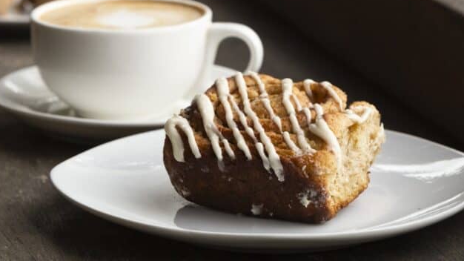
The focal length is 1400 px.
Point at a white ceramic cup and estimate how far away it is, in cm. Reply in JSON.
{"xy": [130, 59], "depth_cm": 74.9}
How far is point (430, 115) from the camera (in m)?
0.79
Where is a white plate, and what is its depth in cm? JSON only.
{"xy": [370, 216], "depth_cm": 61.2}
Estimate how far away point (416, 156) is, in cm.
66.8
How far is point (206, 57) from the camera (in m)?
0.79
